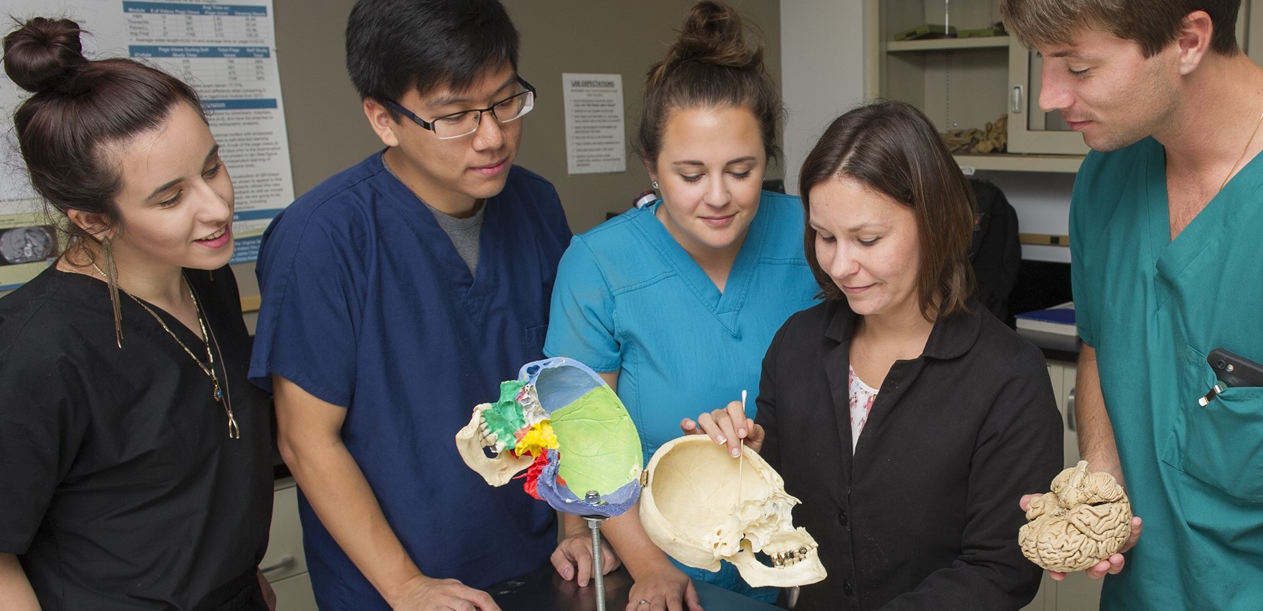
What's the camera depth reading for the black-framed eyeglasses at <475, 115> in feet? 5.1 ft.
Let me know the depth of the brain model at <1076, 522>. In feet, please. 4.1 ft.
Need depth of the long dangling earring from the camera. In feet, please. 4.7 ft.
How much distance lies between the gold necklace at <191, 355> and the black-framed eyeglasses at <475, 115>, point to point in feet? 1.4 ft.
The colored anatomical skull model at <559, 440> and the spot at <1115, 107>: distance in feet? 2.1 ft.
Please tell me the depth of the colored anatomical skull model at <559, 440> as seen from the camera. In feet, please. 4.4 ft.
